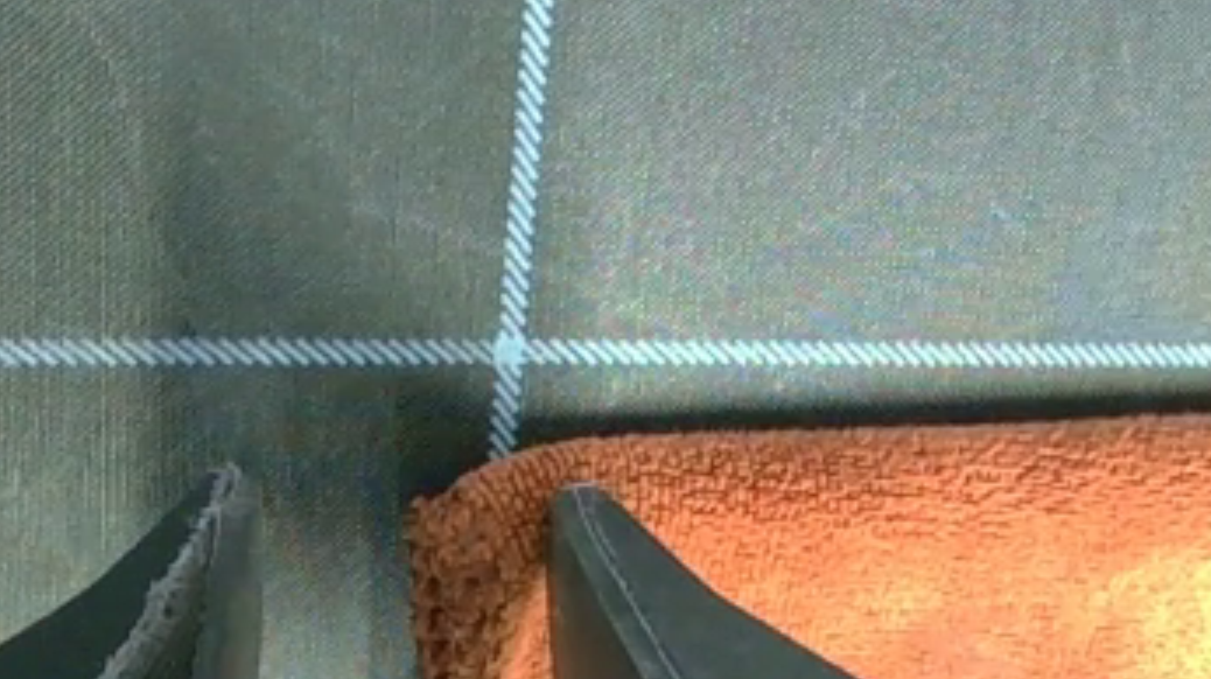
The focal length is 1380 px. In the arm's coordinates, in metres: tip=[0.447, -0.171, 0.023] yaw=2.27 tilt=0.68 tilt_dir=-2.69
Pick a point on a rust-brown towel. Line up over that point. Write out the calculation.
Rust-brown towel: at (1009, 575)
Spot straight below the gripper: (390, 493)
Gap right in the image: about 0.076 m
Gap up in the image: about -0.014 m
Image right, in the arm's axes = (cos(yaw), sin(yaw)) = (cos(2.27), sin(2.27)) = (-0.644, 0.765)
Image up, in the arm's axes = (-sin(yaw), cos(yaw)) = (-0.765, -0.644)
Move = gap right * image right + gap up * image up = 0.076 * (-0.644, 0.765) + (-0.014) * (-0.765, -0.644) = (-0.038, 0.067) m
Goal = tip + move = (0.447, -0.171) + (-0.038, 0.067) = (0.409, -0.104) m
Length of the move = sqrt((-0.038)^2 + 0.067^2) = 0.077 m
Lined up before the move (within 0.02 m)? 0.077 >= 0.02, so no
